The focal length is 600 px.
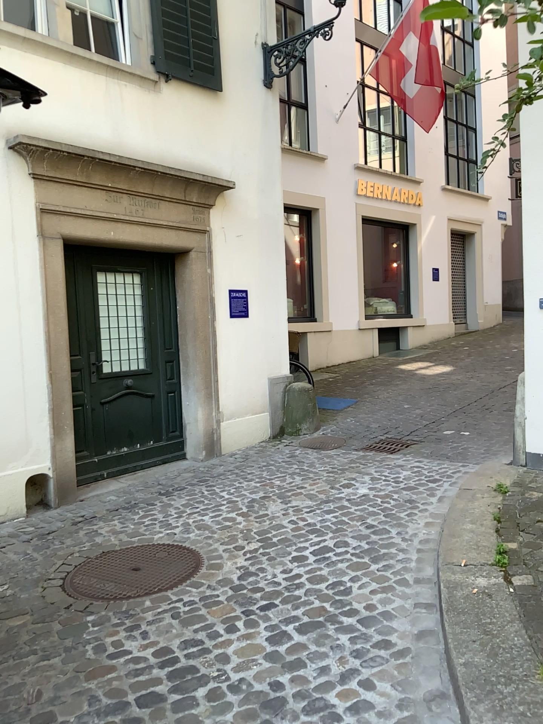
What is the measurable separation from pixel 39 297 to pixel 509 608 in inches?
138

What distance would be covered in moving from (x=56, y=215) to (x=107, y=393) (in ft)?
4.74

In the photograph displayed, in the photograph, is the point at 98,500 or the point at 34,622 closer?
the point at 34,622

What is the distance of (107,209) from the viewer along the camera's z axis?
186 inches

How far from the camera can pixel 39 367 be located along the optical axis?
430cm

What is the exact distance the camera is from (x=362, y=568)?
9.97ft

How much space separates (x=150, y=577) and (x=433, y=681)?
1.54 m

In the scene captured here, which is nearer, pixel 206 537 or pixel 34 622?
pixel 34 622

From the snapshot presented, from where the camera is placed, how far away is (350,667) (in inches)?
87.9

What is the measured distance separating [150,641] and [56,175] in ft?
10.9

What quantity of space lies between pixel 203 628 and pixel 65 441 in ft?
7.71

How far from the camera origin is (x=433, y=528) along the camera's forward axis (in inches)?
136

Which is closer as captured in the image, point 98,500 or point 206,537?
point 206,537

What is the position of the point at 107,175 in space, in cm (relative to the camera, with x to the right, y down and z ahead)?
(-129, -144, 471)

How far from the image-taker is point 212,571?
3.15 m

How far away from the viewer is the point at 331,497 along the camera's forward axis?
13.7 ft

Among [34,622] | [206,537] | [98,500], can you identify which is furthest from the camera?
[98,500]

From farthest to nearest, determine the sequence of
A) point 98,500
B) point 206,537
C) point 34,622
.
point 98,500
point 206,537
point 34,622

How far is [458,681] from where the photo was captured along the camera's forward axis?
6.57ft

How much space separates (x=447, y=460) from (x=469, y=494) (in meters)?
0.92

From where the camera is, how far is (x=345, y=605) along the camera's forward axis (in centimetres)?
269

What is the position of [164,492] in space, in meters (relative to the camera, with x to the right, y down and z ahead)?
(-0.83, 1.01, 4.61)

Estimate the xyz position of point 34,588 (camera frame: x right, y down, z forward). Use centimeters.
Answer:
(-122, 117, 308)
